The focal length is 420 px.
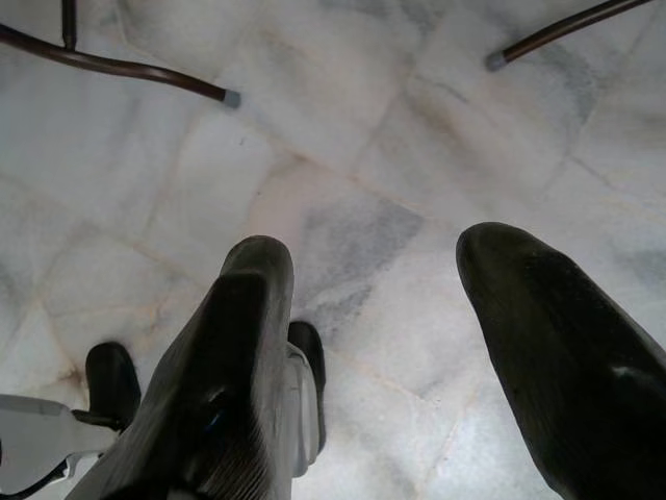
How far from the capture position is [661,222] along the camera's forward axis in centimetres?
65.1

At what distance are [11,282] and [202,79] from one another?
1.486ft

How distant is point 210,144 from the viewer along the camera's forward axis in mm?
680

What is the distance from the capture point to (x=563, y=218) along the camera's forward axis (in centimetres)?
65.4

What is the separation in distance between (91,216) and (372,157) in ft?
1.53

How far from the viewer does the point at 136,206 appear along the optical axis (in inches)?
26.55

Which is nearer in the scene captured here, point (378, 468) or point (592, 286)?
point (592, 286)

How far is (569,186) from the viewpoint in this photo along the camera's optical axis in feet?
2.16

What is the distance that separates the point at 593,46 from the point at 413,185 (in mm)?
377

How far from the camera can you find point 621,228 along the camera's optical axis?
652mm

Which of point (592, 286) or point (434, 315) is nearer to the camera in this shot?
point (592, 286)

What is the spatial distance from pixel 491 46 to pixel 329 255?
17.10 inches

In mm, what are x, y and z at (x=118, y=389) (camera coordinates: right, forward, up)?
(-316, 603, -209)

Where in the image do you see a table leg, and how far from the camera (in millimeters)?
(113, 70), 568 millimeters

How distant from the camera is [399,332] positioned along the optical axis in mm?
640

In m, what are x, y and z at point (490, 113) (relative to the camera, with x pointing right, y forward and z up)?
(0.252, 0.671, 0.214)

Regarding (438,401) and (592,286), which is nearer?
(592,286)

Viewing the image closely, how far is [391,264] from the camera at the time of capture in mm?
650
